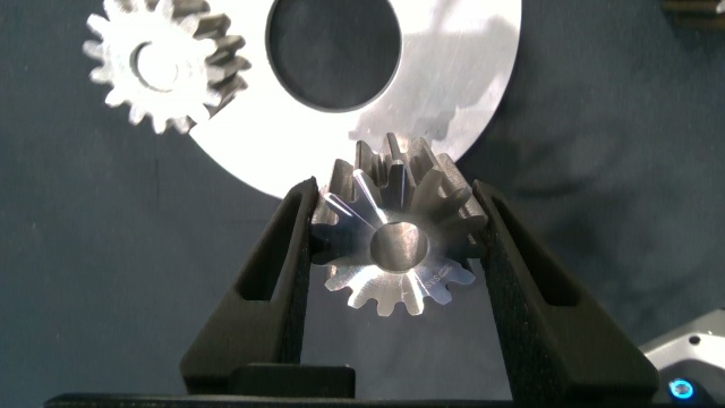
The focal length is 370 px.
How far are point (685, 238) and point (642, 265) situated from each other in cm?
2.5

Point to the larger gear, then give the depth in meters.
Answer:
(395, 245), 0.103 meters

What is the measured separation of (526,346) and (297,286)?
0.052 meters

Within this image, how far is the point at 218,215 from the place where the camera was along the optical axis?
0.183 meters

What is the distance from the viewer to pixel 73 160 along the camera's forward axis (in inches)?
6.58

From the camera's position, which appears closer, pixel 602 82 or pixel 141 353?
pixel 602 82

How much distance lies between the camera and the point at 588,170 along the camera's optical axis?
6.87 inches

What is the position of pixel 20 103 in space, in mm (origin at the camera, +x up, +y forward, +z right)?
(42, 154, -145)

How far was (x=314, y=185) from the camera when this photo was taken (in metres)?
0.116

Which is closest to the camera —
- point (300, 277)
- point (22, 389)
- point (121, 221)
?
point (300, 277)

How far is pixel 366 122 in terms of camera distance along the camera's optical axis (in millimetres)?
153

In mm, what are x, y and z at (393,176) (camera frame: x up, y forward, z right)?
(7, 98, 8)

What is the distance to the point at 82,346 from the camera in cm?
22.6

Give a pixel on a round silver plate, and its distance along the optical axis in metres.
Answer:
(454, 68), 0.146 metres

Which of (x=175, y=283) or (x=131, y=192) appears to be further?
(x=175, y=283)

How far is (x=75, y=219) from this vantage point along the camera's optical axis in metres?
0.182

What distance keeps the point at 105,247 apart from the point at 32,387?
14.2 cm

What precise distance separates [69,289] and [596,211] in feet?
0.943

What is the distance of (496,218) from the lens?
10.0 centimetres
